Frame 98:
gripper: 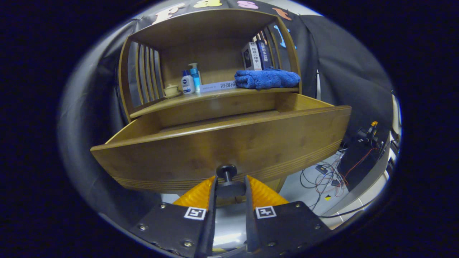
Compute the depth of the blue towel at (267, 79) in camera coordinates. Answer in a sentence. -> The blue towel at (267, 79) appears at a camera distance of 26.4 cm.
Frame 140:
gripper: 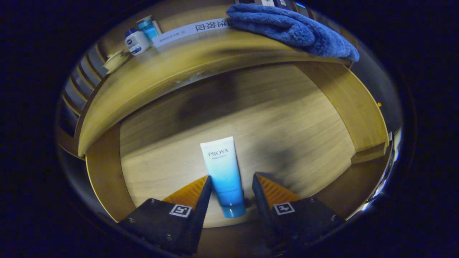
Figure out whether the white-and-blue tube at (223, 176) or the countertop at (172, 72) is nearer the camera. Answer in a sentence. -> Checking the countertop at (172, 72) against the white-and-blue tube at (223, 176), the one with less depth is the countertop.
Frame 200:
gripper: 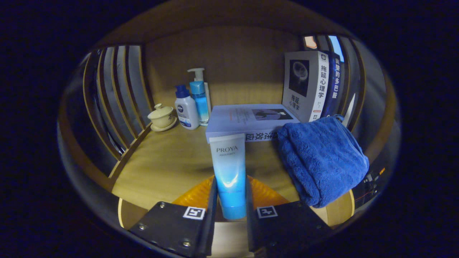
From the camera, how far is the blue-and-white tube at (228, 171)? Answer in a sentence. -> The blue-and-white tube at (228, 171) appears at a camera distance of 12.2 cm.
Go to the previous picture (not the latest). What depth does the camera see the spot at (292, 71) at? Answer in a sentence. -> The distance between the lens and the spot at (292, 71) is 21.7 cm.
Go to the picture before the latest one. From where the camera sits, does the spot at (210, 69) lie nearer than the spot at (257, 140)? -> yes
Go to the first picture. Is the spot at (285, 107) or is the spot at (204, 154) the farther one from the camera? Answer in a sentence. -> Of the spot at (285, 107) and the spot at (204, 154), the more remote from the camera is the spot at (285, 107).
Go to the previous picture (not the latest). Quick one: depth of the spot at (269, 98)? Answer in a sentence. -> From where the picture was taken, the spot at (269, 98) is about 19.6 cm away.
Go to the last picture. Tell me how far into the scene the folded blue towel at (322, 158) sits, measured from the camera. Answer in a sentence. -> As far as I can tell, the folded blue towel at (322, 158) is 12.6 cm from the camera.
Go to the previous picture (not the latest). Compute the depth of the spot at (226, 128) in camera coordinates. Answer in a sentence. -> The range from the camera to the spot at (226, 128) is 18.2 cm.
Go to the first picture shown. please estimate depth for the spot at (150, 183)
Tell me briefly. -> The spot at (150, 183) is at a depth of 15.0 cm.
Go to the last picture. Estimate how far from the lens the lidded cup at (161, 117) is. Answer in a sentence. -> Measured from the camera, the lidded cup at (161, 117) is 27.4 cm away.
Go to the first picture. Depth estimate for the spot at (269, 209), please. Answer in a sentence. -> The spot at (269, 209) lies at roughly 6.3 cm from the camera.
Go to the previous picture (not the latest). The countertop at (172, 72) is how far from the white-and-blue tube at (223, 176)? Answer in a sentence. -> Between the white-and-blue tube at (223, 176) and the countertop at (172, 72), the distance is 14.5 cm.
